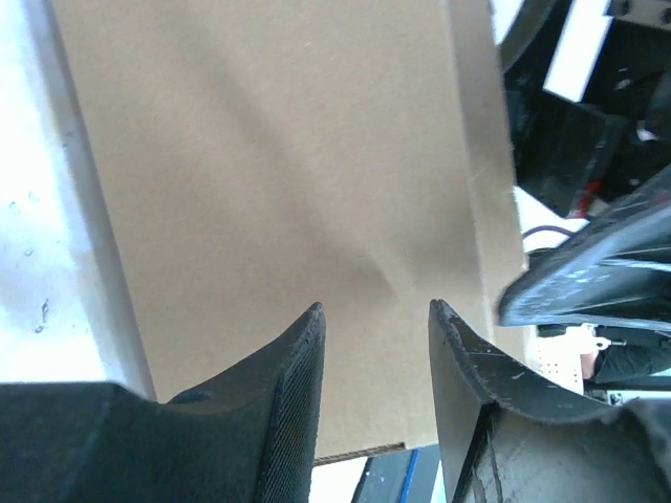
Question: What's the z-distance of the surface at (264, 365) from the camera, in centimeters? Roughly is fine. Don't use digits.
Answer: Nine centimetres.

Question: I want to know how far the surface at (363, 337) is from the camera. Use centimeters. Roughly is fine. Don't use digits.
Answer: Seventeen centimetres.

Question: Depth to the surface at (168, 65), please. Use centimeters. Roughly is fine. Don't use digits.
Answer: Sixteen centimetres.

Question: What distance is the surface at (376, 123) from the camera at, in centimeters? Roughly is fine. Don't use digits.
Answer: Sixteen centimetres.

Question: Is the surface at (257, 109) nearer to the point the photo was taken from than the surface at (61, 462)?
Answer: No.

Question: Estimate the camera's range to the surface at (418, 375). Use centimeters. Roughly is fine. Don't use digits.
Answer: Seventeen centimetres.

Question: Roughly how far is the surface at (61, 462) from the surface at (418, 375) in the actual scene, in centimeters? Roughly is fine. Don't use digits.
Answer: Fifteen centimetres.

